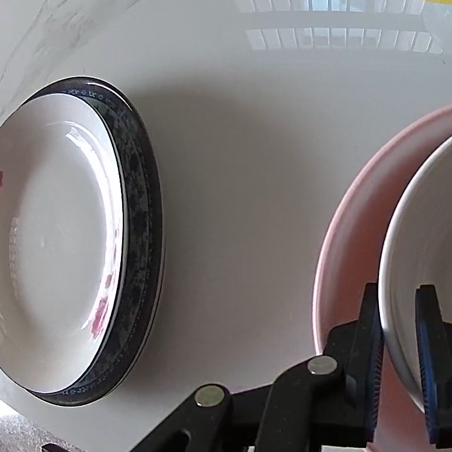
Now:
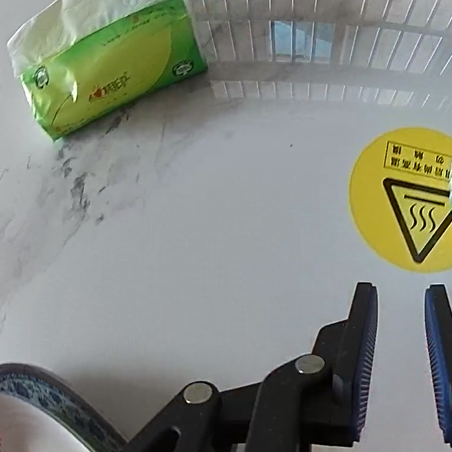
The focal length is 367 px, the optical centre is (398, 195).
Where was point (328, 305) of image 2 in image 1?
[353, 16]
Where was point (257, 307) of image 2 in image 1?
[291, 18]
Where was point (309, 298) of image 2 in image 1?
[337, 11]
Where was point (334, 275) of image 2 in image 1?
out of view
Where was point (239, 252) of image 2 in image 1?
out of view
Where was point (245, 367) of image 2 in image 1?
[271, 61]
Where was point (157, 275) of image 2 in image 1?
[207, 8]
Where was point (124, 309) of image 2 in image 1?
[171, 36]
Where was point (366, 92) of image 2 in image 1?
out of view
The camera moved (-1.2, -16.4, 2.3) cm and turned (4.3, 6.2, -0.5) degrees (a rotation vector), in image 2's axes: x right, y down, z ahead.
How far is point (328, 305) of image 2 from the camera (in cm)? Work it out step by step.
Same point in image 1: (353, 16)
Lens distortion: too large to triangulate
Depth ≈ 20.1 cm
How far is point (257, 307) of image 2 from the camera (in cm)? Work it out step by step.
Same point in image 1: (291, 18)
Lens distortion: too large to triangulate
Depth ≈ 19.1 cm
